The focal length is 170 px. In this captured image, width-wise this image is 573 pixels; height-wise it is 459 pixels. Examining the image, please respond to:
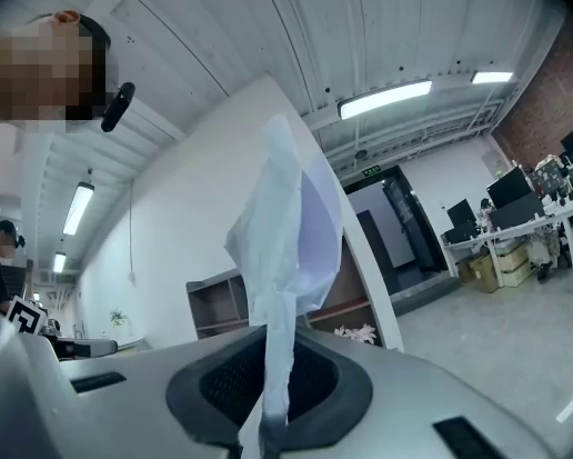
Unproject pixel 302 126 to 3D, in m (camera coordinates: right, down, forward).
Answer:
(0.104, -0.641, 0.965)

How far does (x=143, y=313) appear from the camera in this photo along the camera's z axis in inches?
42.83

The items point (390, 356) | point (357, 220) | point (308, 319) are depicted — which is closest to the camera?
point (390, 356)

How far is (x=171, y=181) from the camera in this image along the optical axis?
4.175ft

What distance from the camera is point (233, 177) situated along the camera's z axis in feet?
3.412

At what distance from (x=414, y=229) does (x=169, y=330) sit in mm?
4386

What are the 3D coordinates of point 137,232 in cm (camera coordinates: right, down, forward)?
(-148.5, 0.3, 132.3)

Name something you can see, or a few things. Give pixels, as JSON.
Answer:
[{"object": "sheet", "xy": [283, 231]}]

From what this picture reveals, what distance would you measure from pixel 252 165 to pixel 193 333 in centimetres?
116.8

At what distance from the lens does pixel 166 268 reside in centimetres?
108.1

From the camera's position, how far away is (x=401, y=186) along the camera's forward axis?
3273 mm

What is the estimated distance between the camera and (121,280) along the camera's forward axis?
1300mm

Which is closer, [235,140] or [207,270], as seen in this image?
[207,270]

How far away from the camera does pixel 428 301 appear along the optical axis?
7.908ft

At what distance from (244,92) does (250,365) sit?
1.764 metres

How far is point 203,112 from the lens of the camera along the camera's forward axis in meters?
1.369

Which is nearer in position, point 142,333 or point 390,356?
point 390,356

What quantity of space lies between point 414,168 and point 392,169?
470 millimetres
